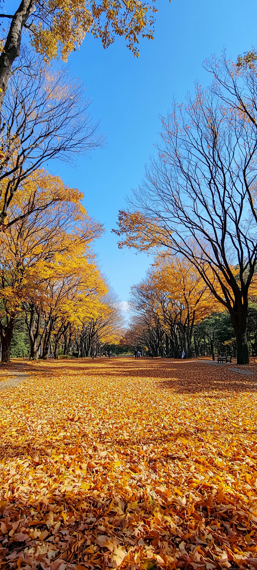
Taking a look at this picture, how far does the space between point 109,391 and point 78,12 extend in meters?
8.83

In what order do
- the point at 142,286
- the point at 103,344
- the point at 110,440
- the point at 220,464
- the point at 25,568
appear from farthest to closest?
1. the point at 103,344
2. the point at 142,286
3. the point at 110,440
4. the point at 220,464
5. the point at 25,568

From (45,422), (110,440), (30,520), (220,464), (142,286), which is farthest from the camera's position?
(142,286)

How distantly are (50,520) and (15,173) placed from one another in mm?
8613

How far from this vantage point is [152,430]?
12.2ft

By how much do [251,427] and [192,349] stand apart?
123 ft

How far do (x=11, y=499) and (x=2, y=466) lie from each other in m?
0.67

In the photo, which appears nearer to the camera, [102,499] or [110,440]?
[102,499]

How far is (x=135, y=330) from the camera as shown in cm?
4441

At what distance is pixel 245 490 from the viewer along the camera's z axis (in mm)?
2178

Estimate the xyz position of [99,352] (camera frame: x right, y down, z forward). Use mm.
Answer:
(-6314, 14809, 52625)

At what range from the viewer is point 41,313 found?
19656mm

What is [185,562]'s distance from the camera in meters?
1.48

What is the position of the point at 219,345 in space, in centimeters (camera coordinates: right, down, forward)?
(1129, 757, 2981)

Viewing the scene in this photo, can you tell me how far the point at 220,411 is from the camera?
179 inches

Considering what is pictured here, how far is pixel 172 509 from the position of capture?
6.34 ft

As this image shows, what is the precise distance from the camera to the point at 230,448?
304 centimetres

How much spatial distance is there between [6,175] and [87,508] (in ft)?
23.4

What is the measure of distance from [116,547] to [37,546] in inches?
20.9

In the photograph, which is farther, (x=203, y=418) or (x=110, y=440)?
(x=203, y=418)

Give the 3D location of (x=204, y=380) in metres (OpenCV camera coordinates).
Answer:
(2.48, 3.14, 7.89)

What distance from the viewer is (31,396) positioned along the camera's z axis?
578 centimetres

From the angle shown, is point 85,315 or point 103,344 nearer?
point 85,315
